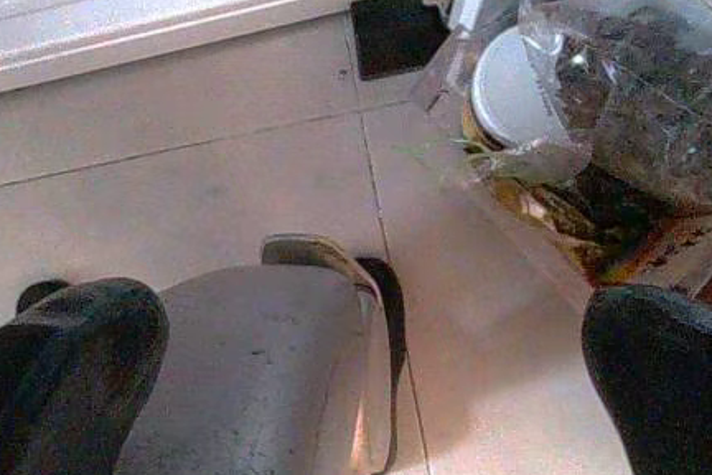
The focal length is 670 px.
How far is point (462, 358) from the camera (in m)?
0.59
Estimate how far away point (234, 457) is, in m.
0.11
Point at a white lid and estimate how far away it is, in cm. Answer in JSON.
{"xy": [513, 112], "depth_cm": 40.3}
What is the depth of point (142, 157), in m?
0.61
